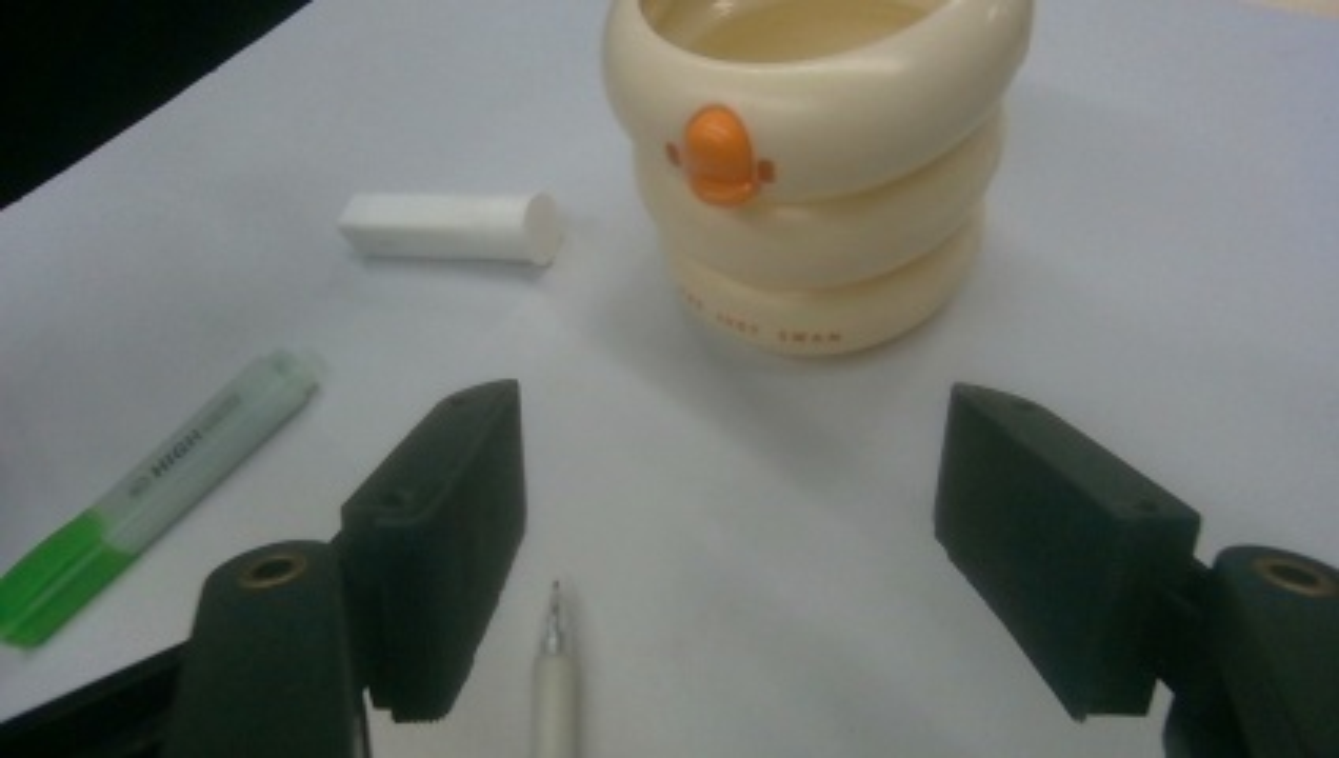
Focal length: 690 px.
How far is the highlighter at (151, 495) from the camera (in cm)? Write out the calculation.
True span ≈ 2.3 cm
Endpoints: (131, 472), (175, 521)
Span in pixels = √((175 − 131)² + (521 − 472)²) = 66 px
Depth = focal length × true span / span in pixels = 690 × 2.3 / 66 = 24.0 cm
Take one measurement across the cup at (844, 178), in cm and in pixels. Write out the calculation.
True span ≈ 9.0 cm
Endpoints: (639, 178), (990, 178)
Span in pixels = 990 − 639 = 351 px
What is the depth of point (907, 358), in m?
0.212
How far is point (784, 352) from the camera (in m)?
0.210
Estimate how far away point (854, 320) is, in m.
0.195
